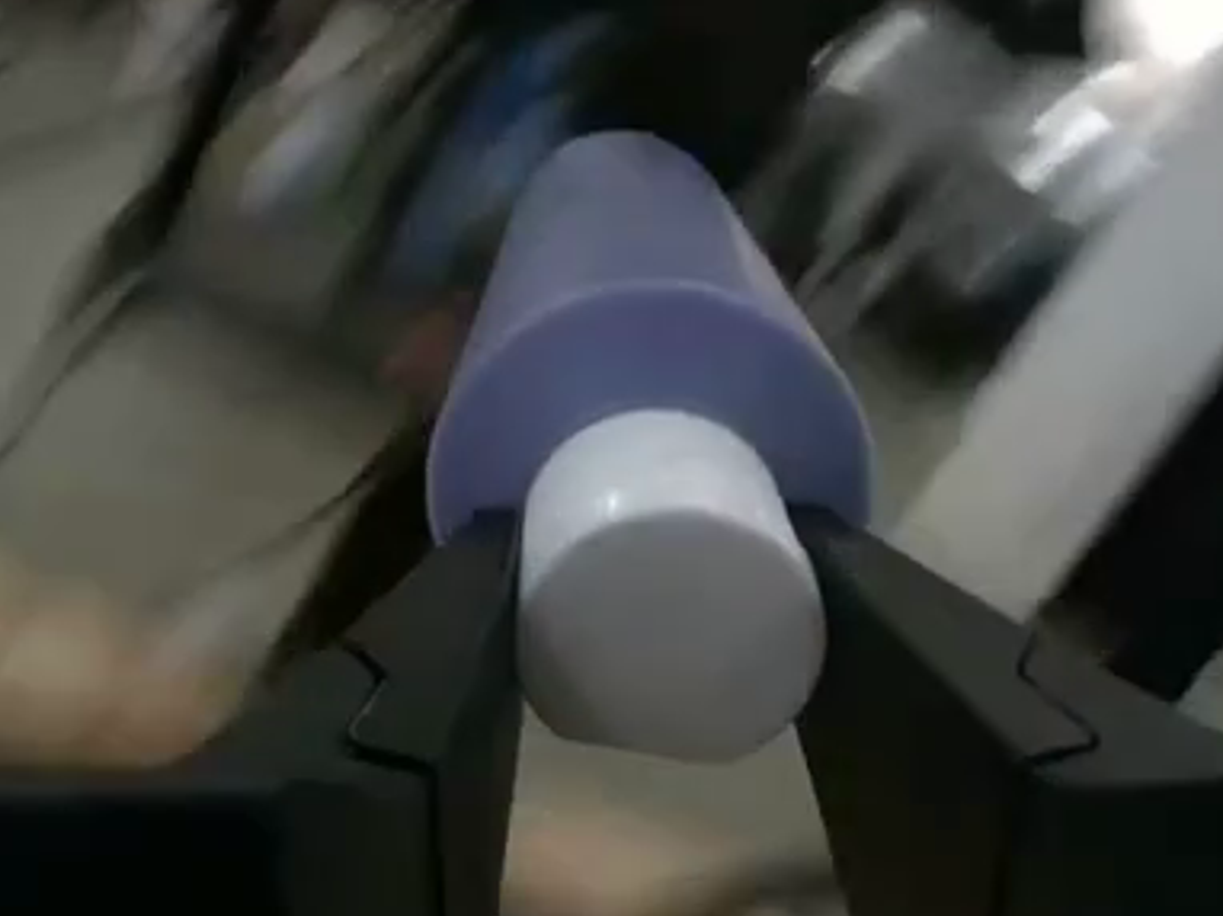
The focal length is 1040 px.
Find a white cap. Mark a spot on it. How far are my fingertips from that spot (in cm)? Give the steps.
Where the fingertips would meet: pixel (656, 546), depth ≈ 11.0 cm
White cap: pixel (667, 642), depth ≈ 8.7 cm
Ahead = object depth - fingertip depth = 8.7 - 11.0 = -2.3 cm
Right of the fingertips ≈ -0.1 cm
Down from the fingertips ≈ 0.4 cm
Straight-line distance = sqrt(ahead^2 + right^2 + down^2) = sqrt((-2.3)^2 + (-0.1)^2 + 0.4^2) = 2.3 cm
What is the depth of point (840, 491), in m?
0.11
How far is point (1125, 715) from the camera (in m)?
0.06
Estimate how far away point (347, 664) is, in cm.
7.0
